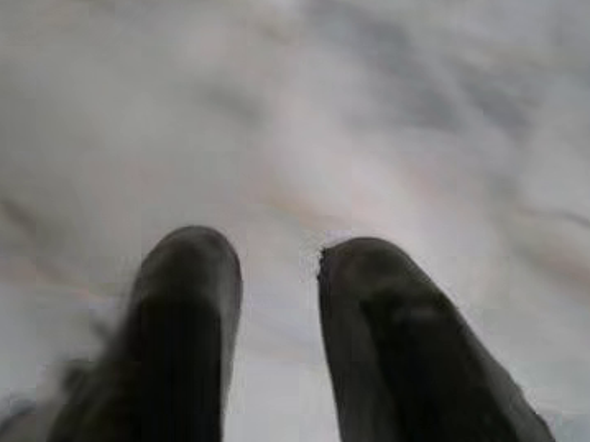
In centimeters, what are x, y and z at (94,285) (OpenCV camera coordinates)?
(-20.5, 6.5, 66.1)

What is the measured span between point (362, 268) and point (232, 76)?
2.057ft

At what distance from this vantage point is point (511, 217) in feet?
2.40

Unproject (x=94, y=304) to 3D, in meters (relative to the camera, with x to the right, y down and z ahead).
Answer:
(-0.204, 0.085, 0.660)

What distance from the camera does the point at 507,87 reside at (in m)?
0.73

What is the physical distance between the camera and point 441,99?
2.326 ft

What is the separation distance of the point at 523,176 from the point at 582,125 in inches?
3.76

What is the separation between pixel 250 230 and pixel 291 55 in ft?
0.62

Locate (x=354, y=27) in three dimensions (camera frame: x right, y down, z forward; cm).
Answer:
(6.0, -20.3, 69.8)

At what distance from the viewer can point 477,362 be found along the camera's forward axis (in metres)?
0.07

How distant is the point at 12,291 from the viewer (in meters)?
0.65

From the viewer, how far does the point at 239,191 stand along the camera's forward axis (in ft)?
2.23

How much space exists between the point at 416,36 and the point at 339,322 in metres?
0.67

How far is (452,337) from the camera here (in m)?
0.07

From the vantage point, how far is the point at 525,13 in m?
0.75

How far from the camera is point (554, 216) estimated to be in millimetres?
749

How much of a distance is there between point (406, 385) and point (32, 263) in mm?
654
